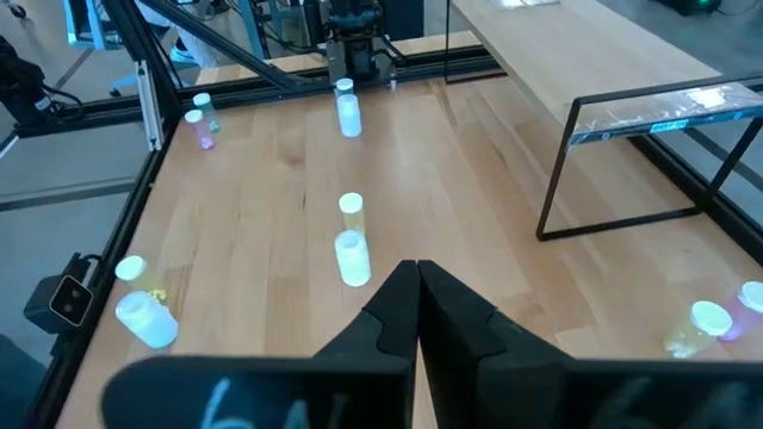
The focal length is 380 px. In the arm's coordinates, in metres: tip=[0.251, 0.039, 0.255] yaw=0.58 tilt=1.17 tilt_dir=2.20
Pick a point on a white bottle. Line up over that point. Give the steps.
White bottle: pixel (147, 317)
Spot straight below the gripper: below the image
Gap right in the image: about -0.261 m
Gap up in the image: about 0.122 m
Image right, in the arm's axes = (cos(yaw), sin(yaw)) = (cos(0.58), sin(0.58)) = (0.836, 0.548)
Image up, in the arm's axes = (-sin(yaw), cos(yaw)) = (-0.548, 0.836)
Move = gap right * image right + gap up * image up = -0.261 * (0.836, 0.548) + 0.122 * (-0.548, 0.836) = (-0.285, -0.041) m
Goal = tip + move = (0.251, 0.039) + (-0.285, -0.041) = (-0.034, -0.002) m
Distance to move = sqrt((-0.285)^2 + (-0.041)^2) = 0.288 m
Already lined up (within 0.02 m)? 0.288 >= 0.02, so no
